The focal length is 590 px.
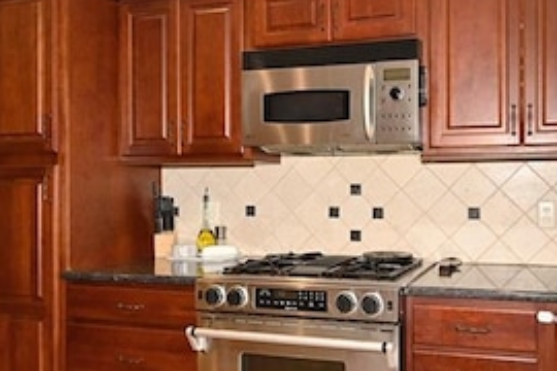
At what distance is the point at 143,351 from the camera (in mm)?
2764

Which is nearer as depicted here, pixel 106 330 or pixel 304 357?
pixel 304 357

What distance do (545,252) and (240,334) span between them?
144 centimetres

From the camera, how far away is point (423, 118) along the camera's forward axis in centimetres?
261

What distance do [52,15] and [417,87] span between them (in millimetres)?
1736

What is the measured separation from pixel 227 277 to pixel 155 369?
0.57 m

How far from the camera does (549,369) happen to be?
199 centimetres

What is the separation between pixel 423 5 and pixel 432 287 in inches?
50.1

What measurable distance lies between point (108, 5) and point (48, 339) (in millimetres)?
1680

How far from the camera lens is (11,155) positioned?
3.10 metres

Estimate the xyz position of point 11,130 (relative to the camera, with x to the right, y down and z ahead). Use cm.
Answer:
(-124, -26, 309)

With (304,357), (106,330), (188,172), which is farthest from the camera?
(188,172)

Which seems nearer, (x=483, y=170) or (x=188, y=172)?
(x=483, y=170)

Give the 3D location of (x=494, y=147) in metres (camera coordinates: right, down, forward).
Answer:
(0.95, -0.17, 2.48)

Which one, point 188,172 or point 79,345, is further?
point 188,172

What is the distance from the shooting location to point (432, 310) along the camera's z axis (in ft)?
7.15

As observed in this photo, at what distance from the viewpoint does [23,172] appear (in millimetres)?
3051

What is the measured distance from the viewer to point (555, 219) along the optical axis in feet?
8.56

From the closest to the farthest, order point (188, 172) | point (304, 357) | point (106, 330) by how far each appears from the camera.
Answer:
point (304, 357)
point (106, 330)
point (188, 172)

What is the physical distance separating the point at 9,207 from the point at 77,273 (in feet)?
1.60

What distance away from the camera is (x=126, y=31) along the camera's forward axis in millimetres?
3295

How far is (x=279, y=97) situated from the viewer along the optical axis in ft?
9.41

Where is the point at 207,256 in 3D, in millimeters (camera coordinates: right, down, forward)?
(-339, 364, 3137)
